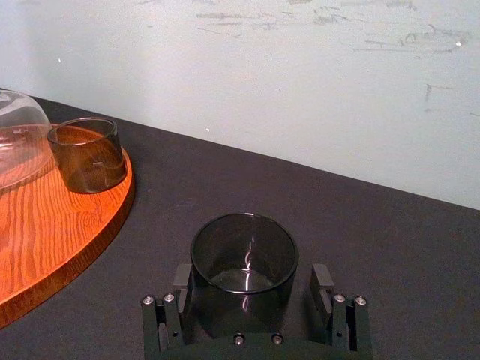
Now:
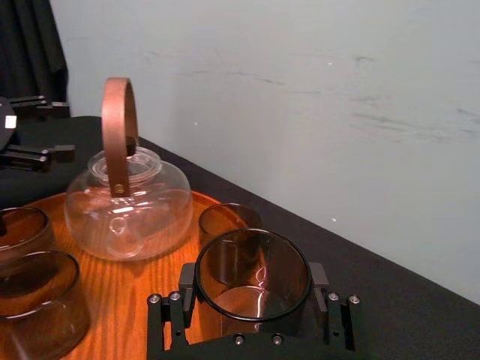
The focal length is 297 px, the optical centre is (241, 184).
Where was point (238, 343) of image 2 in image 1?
on the gripper
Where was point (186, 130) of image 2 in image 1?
[49, 69]
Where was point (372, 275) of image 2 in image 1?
[236, 164]
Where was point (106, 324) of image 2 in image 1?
out of view
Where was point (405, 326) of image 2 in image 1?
[258, 193]
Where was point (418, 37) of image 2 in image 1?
out of view
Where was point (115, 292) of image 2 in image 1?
out of view
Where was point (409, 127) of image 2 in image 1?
[242, 18]
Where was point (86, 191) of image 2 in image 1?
out of view
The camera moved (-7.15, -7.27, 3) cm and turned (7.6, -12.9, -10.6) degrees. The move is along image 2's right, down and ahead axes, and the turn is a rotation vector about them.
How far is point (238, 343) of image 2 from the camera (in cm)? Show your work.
Match in image 1: it moves with the camera, so can't triangulate
Depth ~ 12.0 cm
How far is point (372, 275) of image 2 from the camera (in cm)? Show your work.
Match in image 1: (236, 164)
Lens distortion: small
Corrected for the turn = (236, 164) rotated by (-7.6, 12.9, 10.6) degrees = (304, 209)
Shift in x = 304 - 372 = -68 px
Pixels from centre = 304 - 241 = 63 px
Depth = (focal length * move right - pixels from centre * move ahead) / shift = (297 * (-7.15) - 63 * 3) / (-68) = (-2123.55 - 189) / (-68) = -2312.55 / (-68) = 34.0 cm
